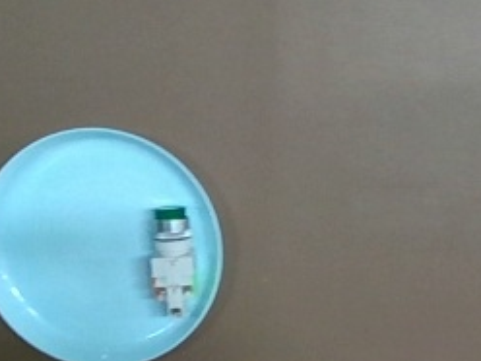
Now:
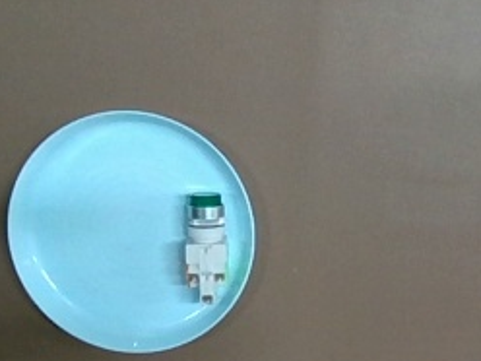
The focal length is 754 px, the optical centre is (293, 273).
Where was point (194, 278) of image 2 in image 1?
[162, 291]
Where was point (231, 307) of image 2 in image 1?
[202, 319]
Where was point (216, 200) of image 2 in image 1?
[180, 213]
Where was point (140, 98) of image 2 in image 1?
[102, 115]
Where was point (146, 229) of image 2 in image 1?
[114, 246]
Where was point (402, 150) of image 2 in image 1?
[365, 156]
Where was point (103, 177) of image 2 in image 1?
[70, 195]
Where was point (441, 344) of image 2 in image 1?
[415, 349]
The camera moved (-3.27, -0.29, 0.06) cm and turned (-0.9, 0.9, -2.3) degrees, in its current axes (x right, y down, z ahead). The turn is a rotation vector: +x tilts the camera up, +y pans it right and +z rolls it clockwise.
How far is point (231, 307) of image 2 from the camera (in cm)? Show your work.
In image 1: (202, 319)
Lens distortion: small
With the camera's turn undone = (202, 319) rotated by (0.9, -0.9, 2.3) degrees = (189, 303)
Parallax in x = 189 - 231 = -42 px
Pixels from centre = 189 - 293 = -104 px
Depth = (focal length × move right - pixels from centre × move ahead) / parallax = (754 × (-3.27) - (-104) × 0.06) / (-42) = (-2465.58 - (-6.24)) / (-42) = -2459.34 / (-42) = 58.6 cm
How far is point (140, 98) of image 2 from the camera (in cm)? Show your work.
In image 1: (102, 115)
Lens distortion: small
With the camera's turn undone = (102, 115) rotated by (0.9, -0.9, 2.3) degrees = (95, 94)
Parallax in x = 95 - 140 = -45 px
Pixels from centre = 95 - 293 = -198 px
Depth = (focal length × move right - pixels from centre × move ahead) / parallax = (754 × (-3.27) - (-198) × 0.06) / (-45) = (-2465.58 - (-11.88)) / (-45) = -2453.7 / (-45) = 54.5 cm
